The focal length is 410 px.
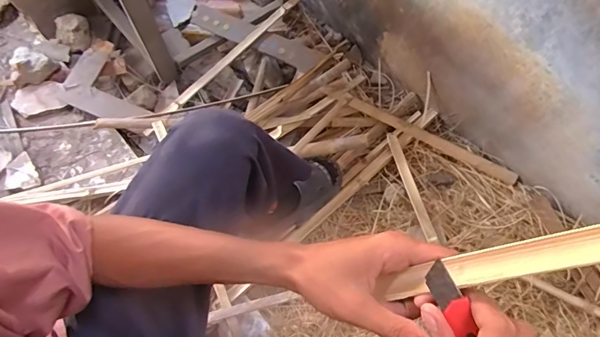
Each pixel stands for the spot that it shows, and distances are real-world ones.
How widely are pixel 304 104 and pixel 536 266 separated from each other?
0.84 meters

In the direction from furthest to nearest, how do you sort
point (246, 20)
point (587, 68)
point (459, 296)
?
point (246, 20) → point (587, 68) → point (459, 296)

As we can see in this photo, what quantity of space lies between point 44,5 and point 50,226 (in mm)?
1060

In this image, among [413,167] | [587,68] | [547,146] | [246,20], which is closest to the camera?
[587,68]

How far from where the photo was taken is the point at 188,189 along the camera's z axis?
458 mm

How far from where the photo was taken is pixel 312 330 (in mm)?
885

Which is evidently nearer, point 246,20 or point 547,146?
point 547,146

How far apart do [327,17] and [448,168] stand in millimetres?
551

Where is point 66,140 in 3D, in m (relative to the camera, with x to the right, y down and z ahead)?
(-0.595, -0.071, 1.046)

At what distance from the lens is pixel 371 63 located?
1138 millimetres

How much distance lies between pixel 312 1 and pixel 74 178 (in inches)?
30.89

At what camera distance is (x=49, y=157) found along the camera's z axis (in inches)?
41.18

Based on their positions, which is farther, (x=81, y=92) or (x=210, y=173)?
(x=81, y=92)

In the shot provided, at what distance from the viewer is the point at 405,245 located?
0.31 m

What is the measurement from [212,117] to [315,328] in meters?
0.60

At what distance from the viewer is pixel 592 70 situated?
0.67 metres

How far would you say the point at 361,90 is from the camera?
108.7 cm

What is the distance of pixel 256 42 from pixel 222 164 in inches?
28.17

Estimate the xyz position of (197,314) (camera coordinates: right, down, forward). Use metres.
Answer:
(-0.131, 0.186, 0.524)

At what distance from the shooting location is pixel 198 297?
522 millimetres

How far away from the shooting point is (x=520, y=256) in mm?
265

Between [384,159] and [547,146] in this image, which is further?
[384,159]

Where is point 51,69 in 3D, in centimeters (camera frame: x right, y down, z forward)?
(-65.0, -25.9, 107.5)
